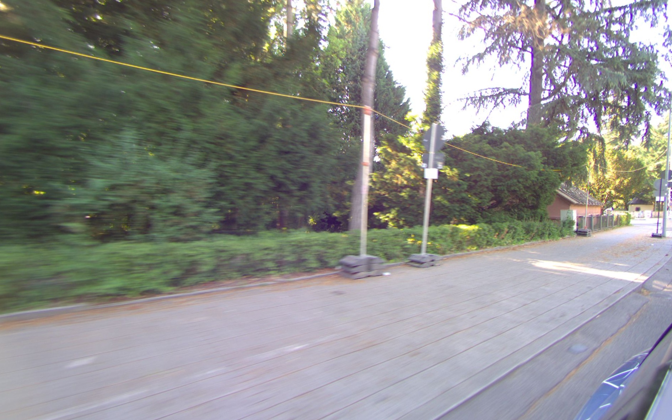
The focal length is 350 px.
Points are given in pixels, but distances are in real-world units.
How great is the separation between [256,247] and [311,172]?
3.63 metres

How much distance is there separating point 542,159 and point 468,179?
11.6 ft

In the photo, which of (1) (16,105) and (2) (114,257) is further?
(1) (16,105)

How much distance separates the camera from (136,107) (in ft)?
17.9

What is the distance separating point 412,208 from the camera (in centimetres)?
1220

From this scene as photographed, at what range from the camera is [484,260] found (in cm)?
843

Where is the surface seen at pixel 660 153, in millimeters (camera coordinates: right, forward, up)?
(55867, 61436, 9347)

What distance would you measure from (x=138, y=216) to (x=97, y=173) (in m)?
0.83

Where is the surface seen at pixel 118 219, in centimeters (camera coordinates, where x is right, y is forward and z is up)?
(-333, 534, -13)

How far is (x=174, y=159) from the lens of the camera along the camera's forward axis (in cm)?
569

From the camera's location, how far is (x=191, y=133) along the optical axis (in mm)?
5672

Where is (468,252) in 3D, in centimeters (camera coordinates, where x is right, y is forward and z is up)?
(350, 941, -107)

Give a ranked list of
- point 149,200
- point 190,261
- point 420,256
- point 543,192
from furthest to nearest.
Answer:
1. point 543,192
2. point 420,256
3. point 149,200
4. point 190,261

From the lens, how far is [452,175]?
11.5 metres

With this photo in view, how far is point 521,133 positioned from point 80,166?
1396cm

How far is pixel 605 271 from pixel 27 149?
10762 mm

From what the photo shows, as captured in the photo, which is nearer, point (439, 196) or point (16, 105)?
point (16, 105)

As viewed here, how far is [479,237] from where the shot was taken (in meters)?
10.4

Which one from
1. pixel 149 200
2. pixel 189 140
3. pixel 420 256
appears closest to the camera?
pixel 149 200

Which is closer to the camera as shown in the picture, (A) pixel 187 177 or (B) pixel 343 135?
(A) pixel 187 177

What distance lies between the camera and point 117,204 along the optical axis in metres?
5.20

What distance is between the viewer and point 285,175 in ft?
25.2

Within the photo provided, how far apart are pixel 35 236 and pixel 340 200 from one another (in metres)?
8.57
